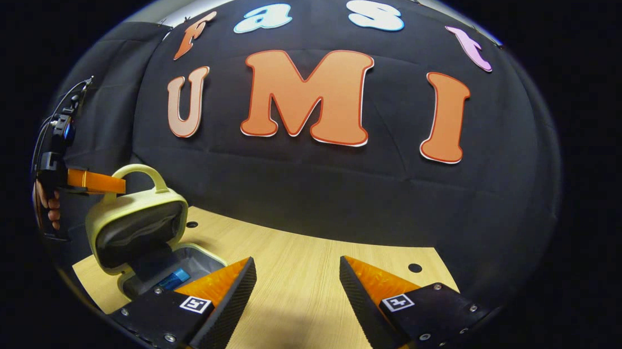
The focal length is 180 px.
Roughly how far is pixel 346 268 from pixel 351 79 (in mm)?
461

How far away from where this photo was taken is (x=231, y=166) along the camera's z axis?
1.844 ft

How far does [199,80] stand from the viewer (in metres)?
0.469

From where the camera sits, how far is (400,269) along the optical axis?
0.465 meters

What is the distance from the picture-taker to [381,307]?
0.208 feet

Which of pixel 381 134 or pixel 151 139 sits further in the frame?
pixel 151 139

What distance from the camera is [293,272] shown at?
1.469 ft

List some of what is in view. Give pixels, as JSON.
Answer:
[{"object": "suitcase", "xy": [139, 239]}]

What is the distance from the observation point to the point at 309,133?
18.55 inches

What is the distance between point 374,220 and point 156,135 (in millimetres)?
1017

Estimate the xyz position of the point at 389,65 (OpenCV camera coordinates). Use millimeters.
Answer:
(218, -331, 365)

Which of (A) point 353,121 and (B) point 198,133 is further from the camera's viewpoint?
(B) point 198,133

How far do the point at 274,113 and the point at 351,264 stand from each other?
456 millimetres

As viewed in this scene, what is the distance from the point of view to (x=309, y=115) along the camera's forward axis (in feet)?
1.473

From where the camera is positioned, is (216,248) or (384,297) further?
(216,248)

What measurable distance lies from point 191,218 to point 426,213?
0.901 m

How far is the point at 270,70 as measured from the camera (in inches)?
16.76

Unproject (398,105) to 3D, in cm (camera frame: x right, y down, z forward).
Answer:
(22.9, -20.3, 40.0)
